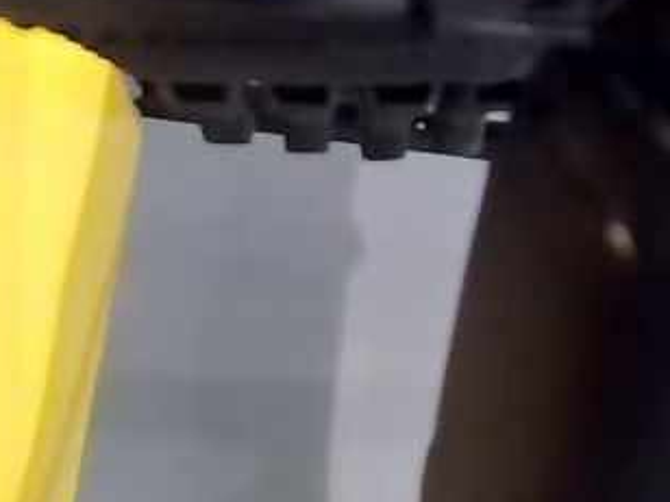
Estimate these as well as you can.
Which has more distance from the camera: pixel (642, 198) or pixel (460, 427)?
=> Pixel (460, 427)
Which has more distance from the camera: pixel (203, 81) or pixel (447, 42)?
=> Pixel (203, 81)
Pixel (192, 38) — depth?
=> Around 2.5 inches
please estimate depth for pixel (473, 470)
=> Around 2.6 inches
